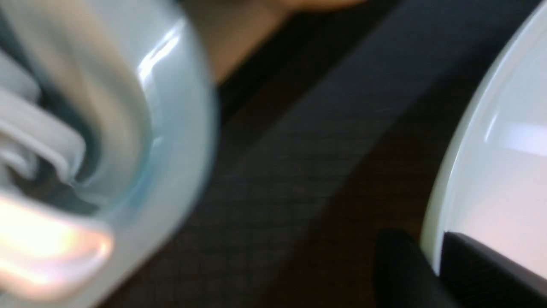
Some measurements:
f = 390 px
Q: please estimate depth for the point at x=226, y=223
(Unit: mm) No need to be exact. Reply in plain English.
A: I'd estimate 158 mm.
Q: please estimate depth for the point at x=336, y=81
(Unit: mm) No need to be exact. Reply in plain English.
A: I'd estimate 170 mm.
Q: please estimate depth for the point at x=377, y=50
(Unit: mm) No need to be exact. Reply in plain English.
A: I'd estimate 175 mm.
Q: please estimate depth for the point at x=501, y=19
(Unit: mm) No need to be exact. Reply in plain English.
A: I'd estimate 197 mm.
